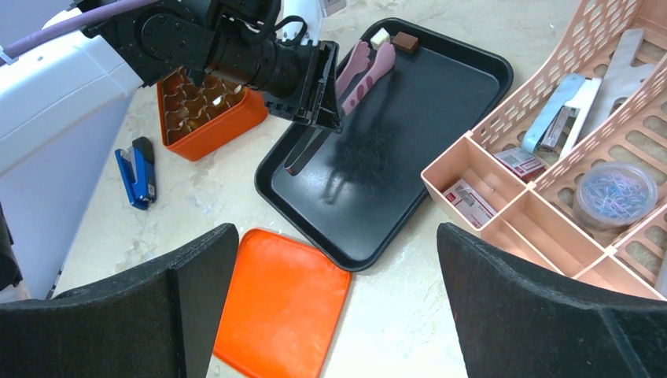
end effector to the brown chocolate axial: 41 centimeters
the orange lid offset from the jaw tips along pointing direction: 11 centimeters
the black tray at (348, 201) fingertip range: 33 centimeters
